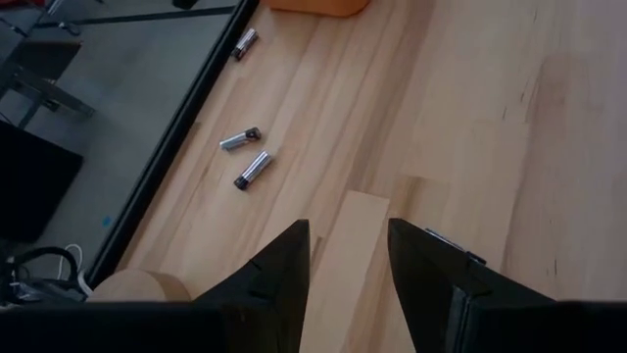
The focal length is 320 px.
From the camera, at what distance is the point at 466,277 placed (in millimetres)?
65

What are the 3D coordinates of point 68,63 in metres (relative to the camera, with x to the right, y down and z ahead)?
(-2.200, -1.031, 2.785)

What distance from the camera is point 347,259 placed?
0.900 ft

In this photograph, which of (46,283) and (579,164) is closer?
(579,164)

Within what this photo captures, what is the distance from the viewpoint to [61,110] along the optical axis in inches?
97.14

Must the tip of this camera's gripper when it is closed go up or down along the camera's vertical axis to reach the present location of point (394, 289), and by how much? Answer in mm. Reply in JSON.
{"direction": "down", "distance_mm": 68}

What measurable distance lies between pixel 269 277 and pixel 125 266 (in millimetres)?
387

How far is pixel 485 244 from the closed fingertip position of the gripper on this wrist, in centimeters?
17.6

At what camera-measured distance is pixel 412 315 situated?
84 millimetres

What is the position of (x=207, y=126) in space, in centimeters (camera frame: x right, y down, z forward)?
(-14.4, -7.1, 41.9)

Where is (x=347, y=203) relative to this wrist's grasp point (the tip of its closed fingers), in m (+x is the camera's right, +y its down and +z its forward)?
(0.019, 0.003, 0.186)

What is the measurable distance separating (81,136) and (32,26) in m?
2.213

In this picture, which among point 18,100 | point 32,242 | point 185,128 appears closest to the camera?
point 185,128

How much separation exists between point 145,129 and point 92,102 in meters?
0.790

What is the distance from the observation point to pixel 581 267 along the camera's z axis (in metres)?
0.210

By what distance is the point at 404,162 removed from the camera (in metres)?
0.290

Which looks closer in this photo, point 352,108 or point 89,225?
point 352,108

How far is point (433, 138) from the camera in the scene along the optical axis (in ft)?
0.945

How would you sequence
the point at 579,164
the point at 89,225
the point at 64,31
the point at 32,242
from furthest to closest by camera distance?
the point at 64,31
the point at 32,242
the point at 89,225
the point at 579,164

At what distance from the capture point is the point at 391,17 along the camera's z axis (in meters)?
0.370

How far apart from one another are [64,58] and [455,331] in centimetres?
379.7

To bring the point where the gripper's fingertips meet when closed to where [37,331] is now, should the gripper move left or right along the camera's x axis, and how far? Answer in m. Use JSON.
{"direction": "left", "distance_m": 0.042}

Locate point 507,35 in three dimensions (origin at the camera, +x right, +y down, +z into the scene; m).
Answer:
(0.184, -0.137, 0.300)

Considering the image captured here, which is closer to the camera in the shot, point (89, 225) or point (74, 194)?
point (89, 225)

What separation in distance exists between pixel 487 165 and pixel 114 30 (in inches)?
130.06

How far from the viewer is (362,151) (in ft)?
1.022

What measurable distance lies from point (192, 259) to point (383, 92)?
269 mm
